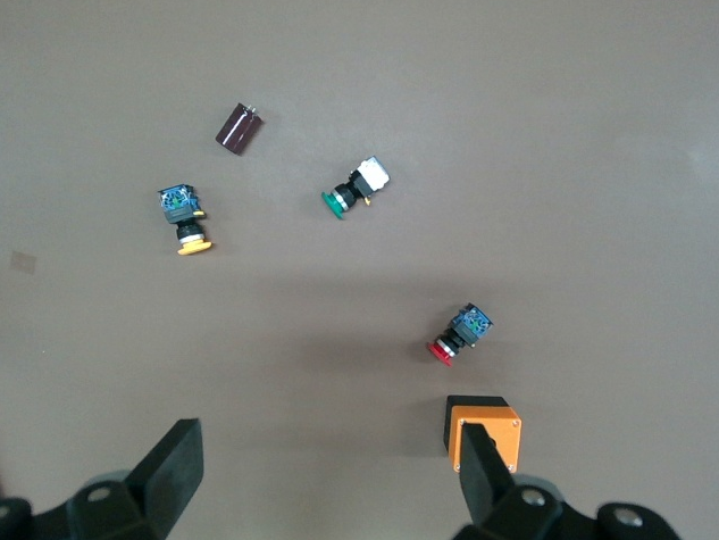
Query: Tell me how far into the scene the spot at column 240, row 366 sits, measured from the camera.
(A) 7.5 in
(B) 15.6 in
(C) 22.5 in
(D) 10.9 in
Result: (C)
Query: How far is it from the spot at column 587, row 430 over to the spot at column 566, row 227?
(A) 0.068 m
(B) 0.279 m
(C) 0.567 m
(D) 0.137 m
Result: (B)
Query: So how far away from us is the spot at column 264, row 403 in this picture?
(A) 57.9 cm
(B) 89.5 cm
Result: (A)
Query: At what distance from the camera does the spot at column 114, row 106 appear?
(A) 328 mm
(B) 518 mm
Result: (B)
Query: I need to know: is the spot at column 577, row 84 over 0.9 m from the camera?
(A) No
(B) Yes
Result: (A)
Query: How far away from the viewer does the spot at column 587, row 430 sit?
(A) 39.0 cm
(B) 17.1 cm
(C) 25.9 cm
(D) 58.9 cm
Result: (D)
